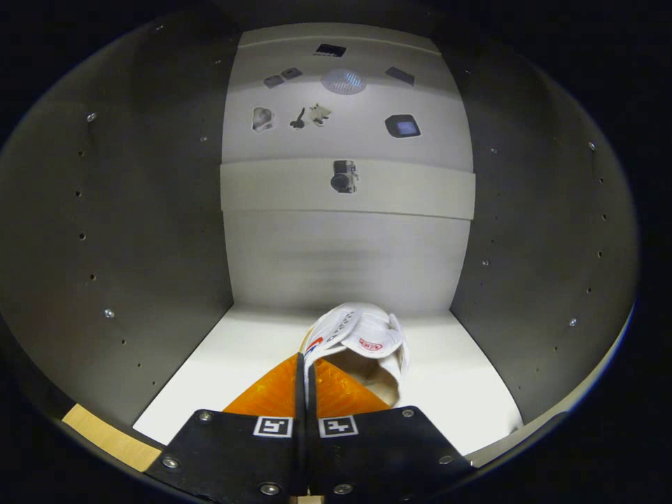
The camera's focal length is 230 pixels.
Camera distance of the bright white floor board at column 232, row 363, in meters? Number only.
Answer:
0.191
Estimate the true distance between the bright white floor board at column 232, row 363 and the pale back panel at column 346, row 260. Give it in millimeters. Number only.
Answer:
198
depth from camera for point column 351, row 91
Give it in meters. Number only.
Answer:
0.236
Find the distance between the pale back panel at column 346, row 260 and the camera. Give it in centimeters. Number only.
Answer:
29.7
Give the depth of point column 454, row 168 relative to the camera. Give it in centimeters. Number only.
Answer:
26.0
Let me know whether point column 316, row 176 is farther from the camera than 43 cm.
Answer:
nope
